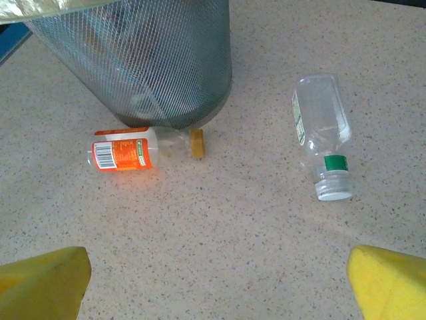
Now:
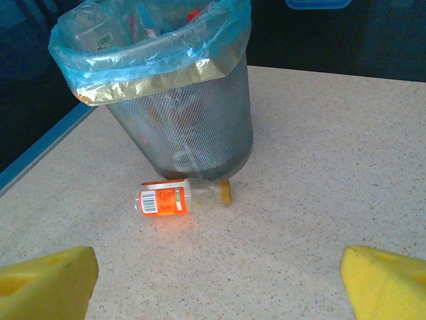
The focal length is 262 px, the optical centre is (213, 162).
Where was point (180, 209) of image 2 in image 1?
[143, 164]
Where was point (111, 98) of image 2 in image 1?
[20, 13]
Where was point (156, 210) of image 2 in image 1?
[114, 165]
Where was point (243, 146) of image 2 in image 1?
[220, 86]
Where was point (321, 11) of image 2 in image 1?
out of view
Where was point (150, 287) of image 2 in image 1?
[113, 252]
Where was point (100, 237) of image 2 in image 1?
[51, 195]
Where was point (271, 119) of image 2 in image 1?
[254, 52]
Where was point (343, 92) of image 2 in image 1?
[342, 20]
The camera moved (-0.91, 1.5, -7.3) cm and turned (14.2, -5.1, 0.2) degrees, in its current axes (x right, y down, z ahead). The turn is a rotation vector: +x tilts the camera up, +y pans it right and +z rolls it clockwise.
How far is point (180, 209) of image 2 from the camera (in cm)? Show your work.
In image 1: (143, 164)
Lens distortion: small
With the camera's turn undone = (143, 164) rotated by (-14.2, 5.1, -0.2) degrees = (166, 230)
Disparity in y = 230 - 209 = 21 px
Pixels from centre = 230 - 162 = 68 px
Depth = (focal length * move down - pixels from centre * move ahead) / disparity = (262 * 1.5 - 68 * (-7.3)) / 21 = (393 - (-496.4)) / 21 = 889.4 / 21 = 42.4 cm
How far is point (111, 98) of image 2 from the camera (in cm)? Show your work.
In image 1: (20, 13)
Lens distortion: small
With the camera's turn undone = (20, 13) rotated by (-14.2, 5.1, -0.2) degrees = (69, 96)
Disparity in x = 69 - 111 = -42 px
Pixels from centre = 69 - 213 = -144 px
Depth = (focal length * move right - pixels from centre * move ahead) / disparity = (262 * (-0.91) - (-144) * (-7.3)) / (-42) = (-238.42 - 1051.2) / (-42) = -1289.62 / (-42) = 30.7 cm
